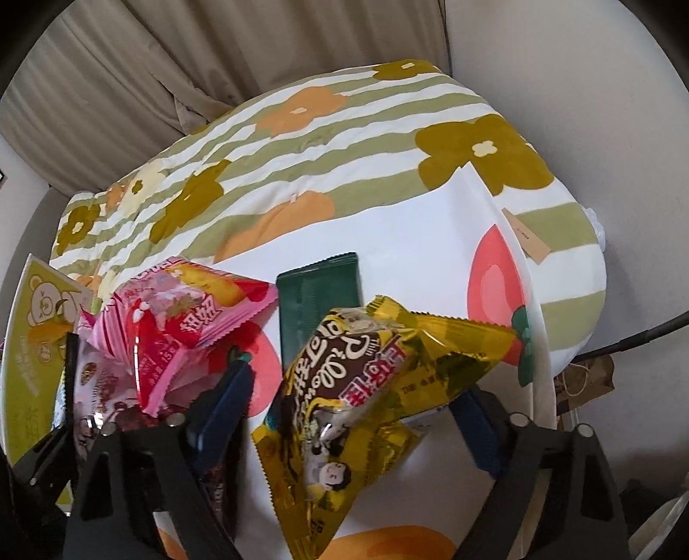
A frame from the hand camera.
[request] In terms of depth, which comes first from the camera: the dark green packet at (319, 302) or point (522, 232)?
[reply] dark green packet at (319, 302)
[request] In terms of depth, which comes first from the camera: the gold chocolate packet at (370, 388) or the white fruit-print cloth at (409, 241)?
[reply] gold chocolate packet
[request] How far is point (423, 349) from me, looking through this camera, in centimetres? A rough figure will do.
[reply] 7
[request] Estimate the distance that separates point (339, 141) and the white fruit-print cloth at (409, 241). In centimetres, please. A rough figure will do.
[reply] 40
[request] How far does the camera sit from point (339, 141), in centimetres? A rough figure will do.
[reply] 44
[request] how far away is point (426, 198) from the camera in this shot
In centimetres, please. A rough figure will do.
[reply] 14
